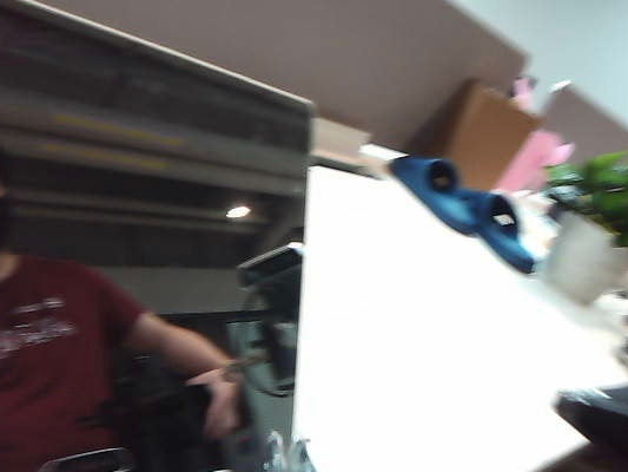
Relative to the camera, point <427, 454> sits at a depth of 15.8 inches.
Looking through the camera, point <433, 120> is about 46.0 inches away.
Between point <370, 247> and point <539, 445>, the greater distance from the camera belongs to point <370, 247>.
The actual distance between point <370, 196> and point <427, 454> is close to 22.0 inches.
